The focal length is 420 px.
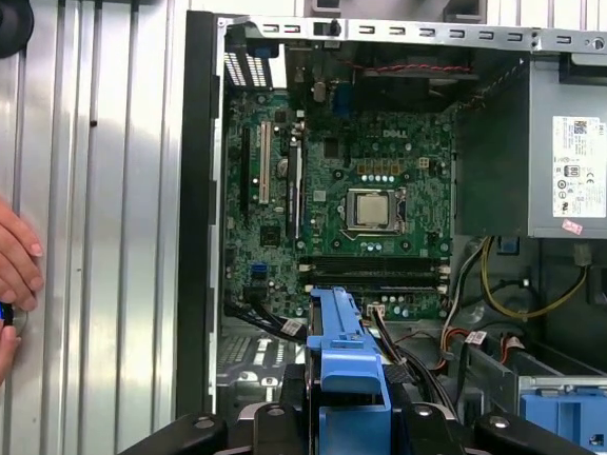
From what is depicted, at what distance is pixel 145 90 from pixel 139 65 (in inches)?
1.12

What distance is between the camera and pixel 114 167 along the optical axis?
18.47 inches

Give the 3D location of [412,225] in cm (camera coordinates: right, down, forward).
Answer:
(11.9, -0.2, 45.3)

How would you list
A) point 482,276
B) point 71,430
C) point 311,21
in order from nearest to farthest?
point 311,21, point 482,276, point 71,430

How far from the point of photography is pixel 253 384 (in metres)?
0.306

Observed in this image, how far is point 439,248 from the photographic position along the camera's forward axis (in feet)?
1.489

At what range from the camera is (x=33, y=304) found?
0.460m

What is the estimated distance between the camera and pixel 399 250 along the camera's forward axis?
0.453 meters

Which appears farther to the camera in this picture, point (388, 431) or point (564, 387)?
point (564, 387)

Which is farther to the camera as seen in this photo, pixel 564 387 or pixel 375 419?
pixel 564 387

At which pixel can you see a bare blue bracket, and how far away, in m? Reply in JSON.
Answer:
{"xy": [570, 413], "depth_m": 0.304}

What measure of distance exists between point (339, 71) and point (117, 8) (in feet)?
0.917

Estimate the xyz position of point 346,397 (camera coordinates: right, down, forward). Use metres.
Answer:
(0.013, 0.054, 0.131)

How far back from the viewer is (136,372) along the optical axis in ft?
1.532

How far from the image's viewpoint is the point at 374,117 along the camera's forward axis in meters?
0.454

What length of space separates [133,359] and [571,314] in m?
0.459

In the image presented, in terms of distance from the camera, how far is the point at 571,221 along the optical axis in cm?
31.2

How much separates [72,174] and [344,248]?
31.3 centimetres
